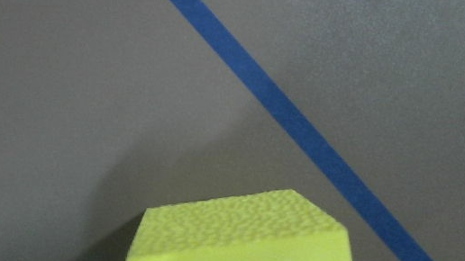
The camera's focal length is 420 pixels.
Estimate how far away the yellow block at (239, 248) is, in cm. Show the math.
True span ≈ 6.0 cm
Opposite edges: (130, 248), (350, 248)
Span in pixels = 350 - 130 = 220 px
Distance from the camera = focal length × true span / span in pixels = 420 × 6.0 / 220 = 11.5 cm
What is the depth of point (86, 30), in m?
0.175
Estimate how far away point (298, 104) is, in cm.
17.3
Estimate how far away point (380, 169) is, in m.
0.171
